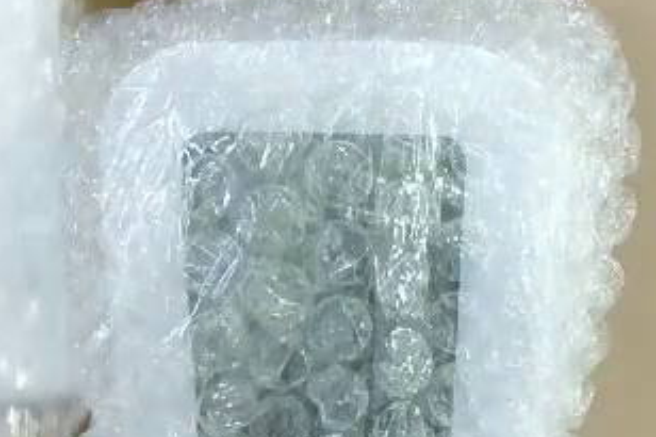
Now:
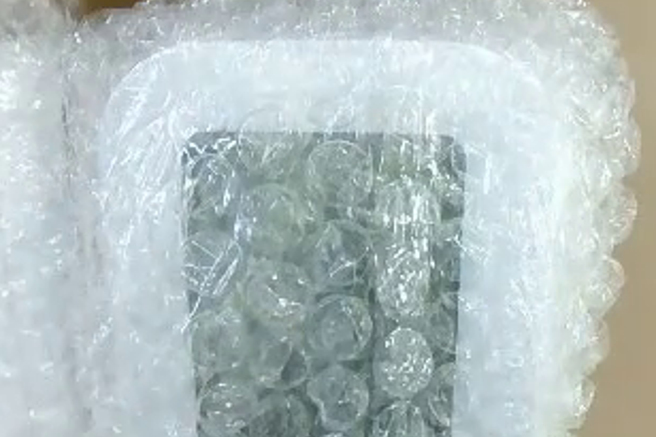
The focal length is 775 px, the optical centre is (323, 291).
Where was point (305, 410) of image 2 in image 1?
moved
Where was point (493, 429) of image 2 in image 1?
moved
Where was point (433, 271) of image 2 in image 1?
moved
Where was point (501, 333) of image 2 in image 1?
moved
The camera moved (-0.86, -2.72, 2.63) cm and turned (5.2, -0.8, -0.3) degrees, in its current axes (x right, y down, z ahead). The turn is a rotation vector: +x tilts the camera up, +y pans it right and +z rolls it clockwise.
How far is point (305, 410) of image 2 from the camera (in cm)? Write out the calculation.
Same point in image 1: it moved, so can't triangulate
Estimated depth ~ 10.6 cm
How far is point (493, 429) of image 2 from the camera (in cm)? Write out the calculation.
Same point in image 1: it moved, so can't triangulate
Estimated depth ~ 10.6 cm
